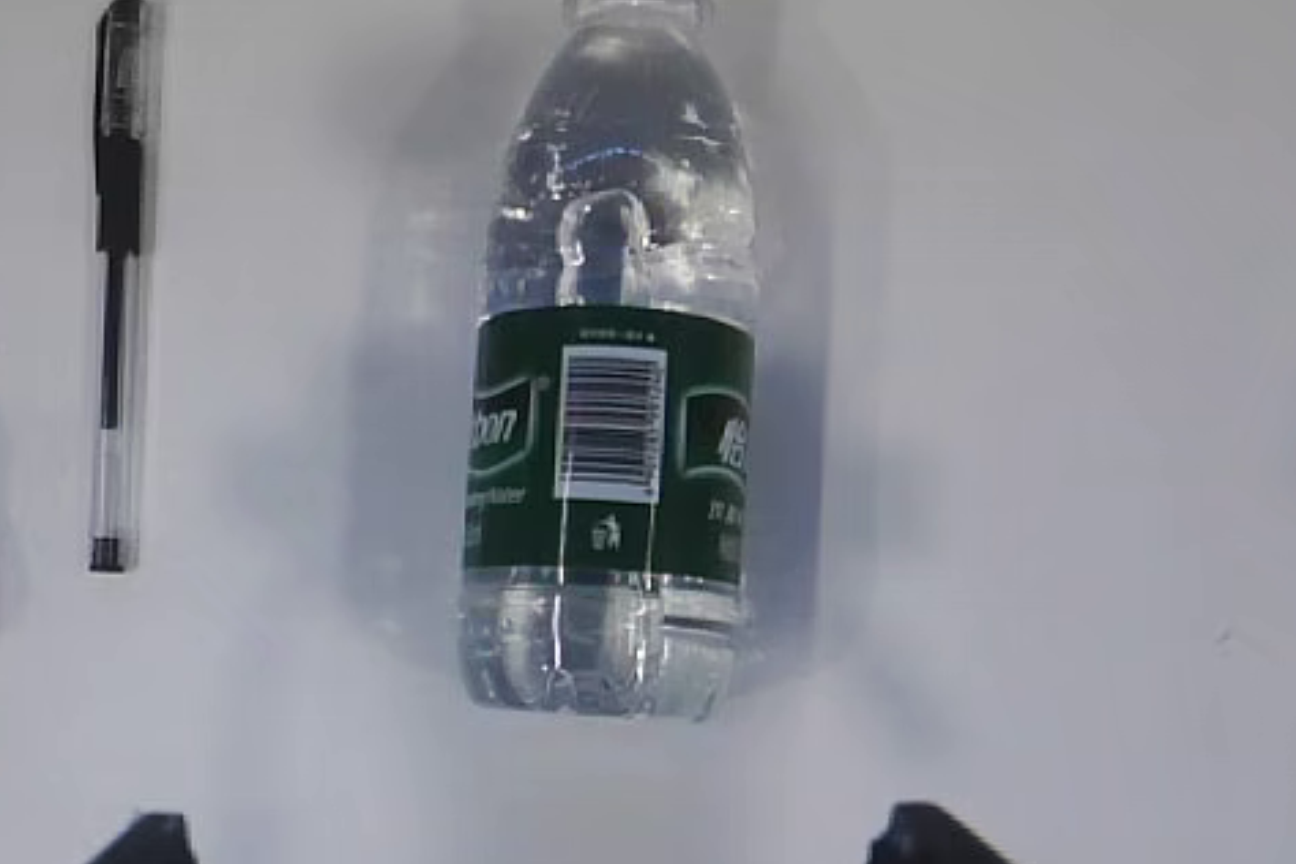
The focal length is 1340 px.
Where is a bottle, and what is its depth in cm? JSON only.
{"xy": [602, 605], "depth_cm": 26.3}
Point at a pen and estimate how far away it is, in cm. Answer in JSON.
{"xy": [124, 23], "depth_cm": 35.0}
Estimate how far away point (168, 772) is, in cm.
33.7
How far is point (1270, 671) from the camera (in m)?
0.293
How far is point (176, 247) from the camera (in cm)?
35.0
